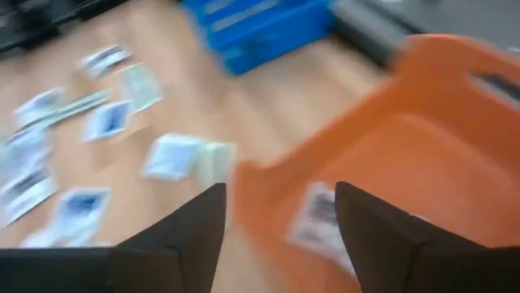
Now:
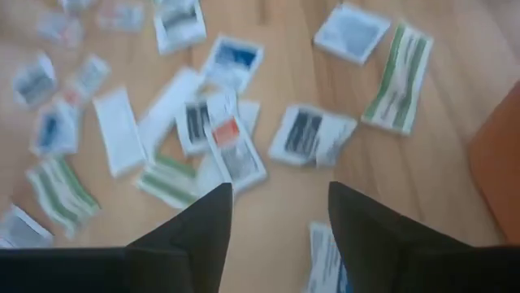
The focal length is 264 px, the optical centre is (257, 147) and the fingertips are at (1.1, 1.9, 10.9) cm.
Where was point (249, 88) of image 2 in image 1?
[101, 228]
